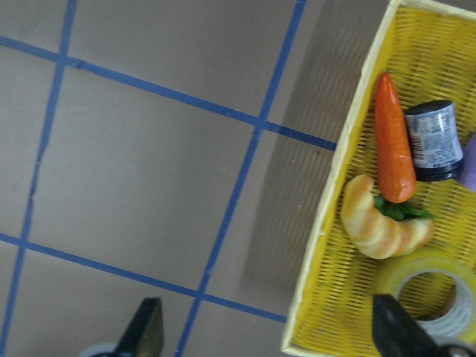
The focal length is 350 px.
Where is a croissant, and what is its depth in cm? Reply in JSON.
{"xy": [372, 224], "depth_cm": 38.6}
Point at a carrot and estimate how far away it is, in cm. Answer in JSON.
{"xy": [393, 145], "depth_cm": 37.3}
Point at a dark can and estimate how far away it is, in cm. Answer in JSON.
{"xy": [433, 142], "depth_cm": 36.0}
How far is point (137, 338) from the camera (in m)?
0.112
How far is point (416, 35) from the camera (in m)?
0.359
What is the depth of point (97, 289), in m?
0.461
